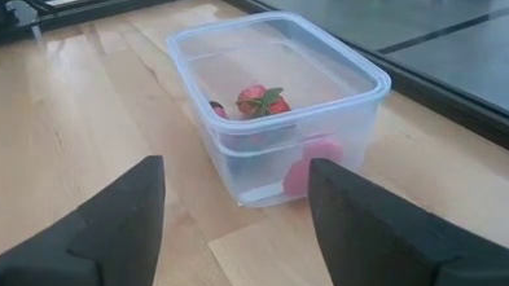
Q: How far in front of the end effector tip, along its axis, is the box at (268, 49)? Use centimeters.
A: 29cm along the approach axis.
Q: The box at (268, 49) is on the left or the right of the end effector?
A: Pretty sure it's right.
